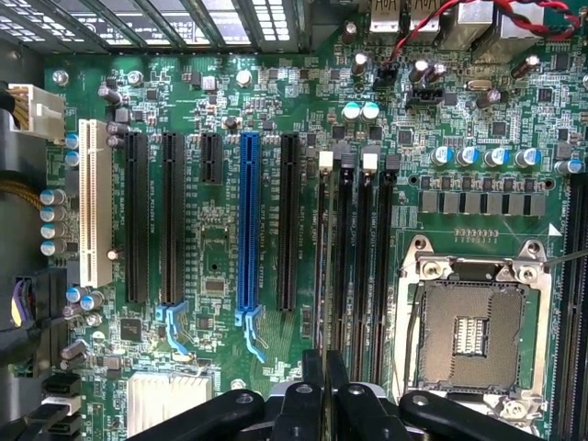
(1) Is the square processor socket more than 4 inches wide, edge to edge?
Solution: no
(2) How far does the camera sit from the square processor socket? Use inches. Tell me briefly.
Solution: Along the camera's viewing axis, the square processor socket is 7.3 inches out.
